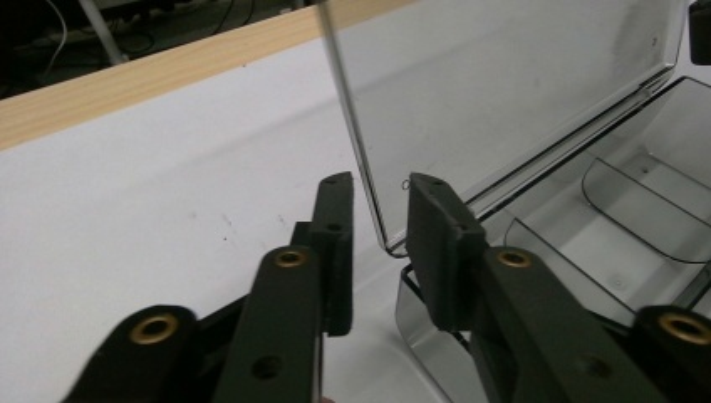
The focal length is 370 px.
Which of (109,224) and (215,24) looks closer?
(109,224)

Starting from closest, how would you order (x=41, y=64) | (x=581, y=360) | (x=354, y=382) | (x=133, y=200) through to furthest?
(x=581, y=360) < (x=354, y=382) < (x=133, y=200) < (x=41, y=64)

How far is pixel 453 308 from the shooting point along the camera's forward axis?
3.27 inches

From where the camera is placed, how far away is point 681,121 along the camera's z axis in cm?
18.4

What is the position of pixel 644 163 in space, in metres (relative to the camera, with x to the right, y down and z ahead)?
(0.160, -0.021, 0.200)

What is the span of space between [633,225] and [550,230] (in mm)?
41

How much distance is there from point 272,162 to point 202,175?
3.8cm

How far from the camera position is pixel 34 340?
14.0 cm

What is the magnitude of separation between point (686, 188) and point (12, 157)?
36.7 cm

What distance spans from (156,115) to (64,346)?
0.466ft

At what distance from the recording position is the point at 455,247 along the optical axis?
7.8cm

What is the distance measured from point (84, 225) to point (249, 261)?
0.086m

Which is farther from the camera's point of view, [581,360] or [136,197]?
[136,197]

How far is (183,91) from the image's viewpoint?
0.243 m

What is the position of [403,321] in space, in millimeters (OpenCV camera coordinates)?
(16, 41, 124)

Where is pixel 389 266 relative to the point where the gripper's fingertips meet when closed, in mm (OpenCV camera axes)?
(5, 26, 49)

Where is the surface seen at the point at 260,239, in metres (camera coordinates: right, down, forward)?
(-0.044, 0.017, 0.170)

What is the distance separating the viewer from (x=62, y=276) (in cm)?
15.8

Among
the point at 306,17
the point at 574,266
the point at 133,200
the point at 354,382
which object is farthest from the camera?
the point at 306,17

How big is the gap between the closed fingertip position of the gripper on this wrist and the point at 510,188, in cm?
5.0

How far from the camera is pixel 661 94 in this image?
0.174m

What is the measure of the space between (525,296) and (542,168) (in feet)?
0.308

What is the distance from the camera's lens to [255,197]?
0.186 m

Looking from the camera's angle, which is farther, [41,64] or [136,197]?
[41,64]

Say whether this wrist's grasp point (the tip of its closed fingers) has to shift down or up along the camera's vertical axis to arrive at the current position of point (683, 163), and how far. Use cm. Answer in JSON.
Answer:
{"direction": "up", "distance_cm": 2.2}

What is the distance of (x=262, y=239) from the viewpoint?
0.170m

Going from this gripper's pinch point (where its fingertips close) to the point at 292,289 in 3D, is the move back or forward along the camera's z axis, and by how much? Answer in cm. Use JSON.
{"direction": "back", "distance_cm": 4.7}
